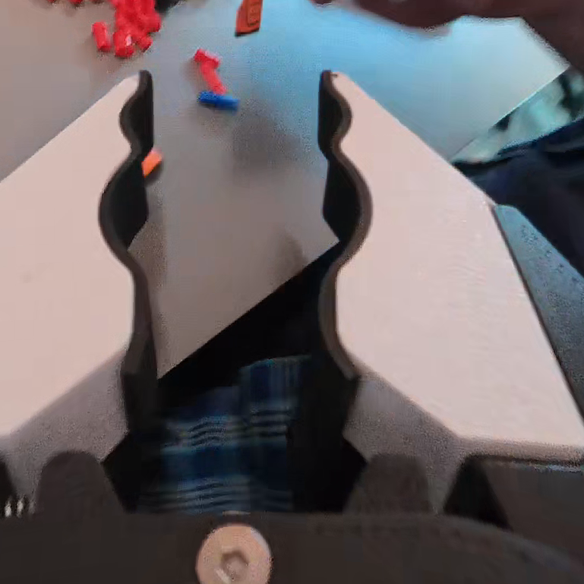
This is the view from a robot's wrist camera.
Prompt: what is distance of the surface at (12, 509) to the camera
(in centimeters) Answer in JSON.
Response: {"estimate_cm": 7.1}

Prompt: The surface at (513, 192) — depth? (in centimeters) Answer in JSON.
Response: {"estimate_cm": 24.7}

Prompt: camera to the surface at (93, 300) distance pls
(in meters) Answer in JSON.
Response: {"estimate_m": 0.078}

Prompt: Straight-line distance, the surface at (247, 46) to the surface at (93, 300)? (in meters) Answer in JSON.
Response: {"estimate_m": 0.205}

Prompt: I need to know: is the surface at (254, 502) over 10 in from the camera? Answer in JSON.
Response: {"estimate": false}

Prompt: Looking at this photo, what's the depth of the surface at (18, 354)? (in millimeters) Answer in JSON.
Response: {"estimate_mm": 72}

